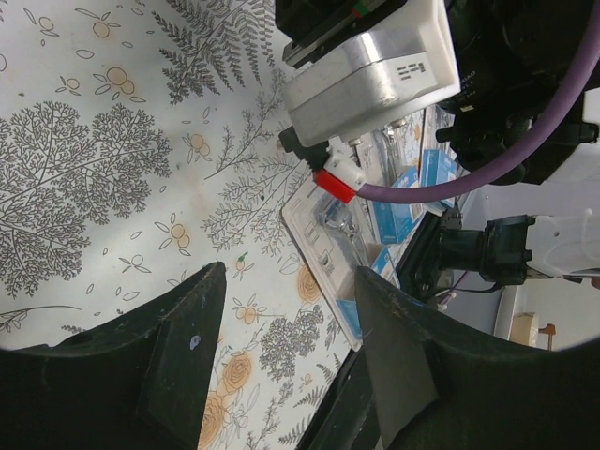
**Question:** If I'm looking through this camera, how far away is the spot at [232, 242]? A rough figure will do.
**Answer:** Roughly 27cm

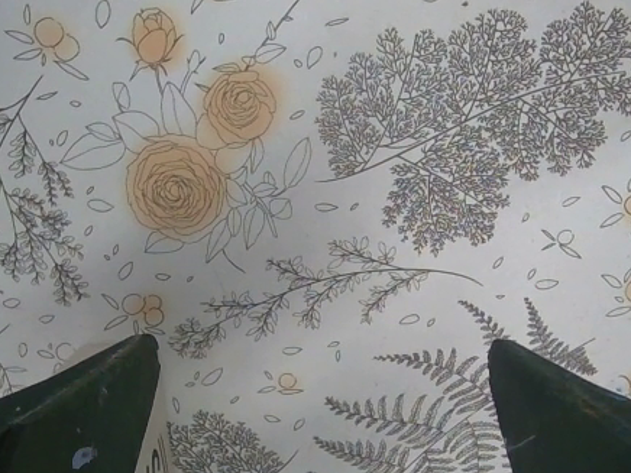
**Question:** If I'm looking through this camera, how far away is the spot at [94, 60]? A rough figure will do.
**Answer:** Roughly 22cm

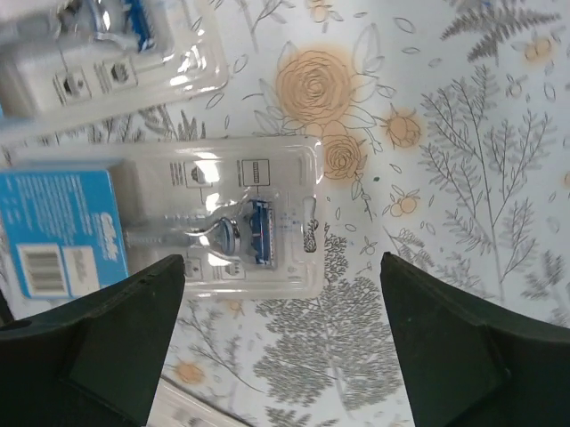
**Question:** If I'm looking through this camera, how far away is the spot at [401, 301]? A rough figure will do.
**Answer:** Roughly 12cm

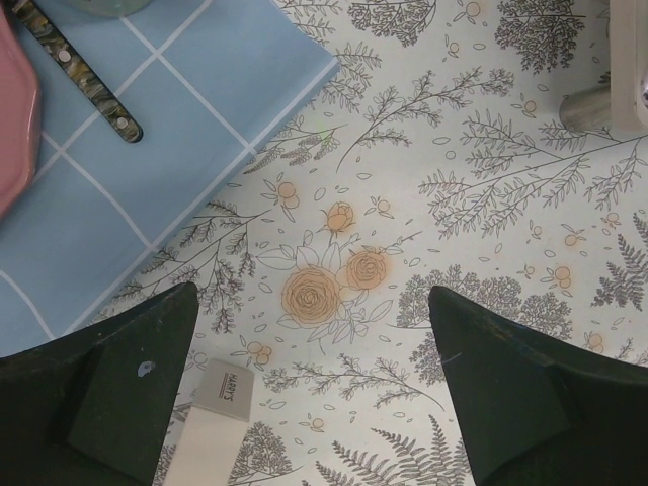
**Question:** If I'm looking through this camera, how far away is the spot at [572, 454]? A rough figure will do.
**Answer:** Roughly 7cm

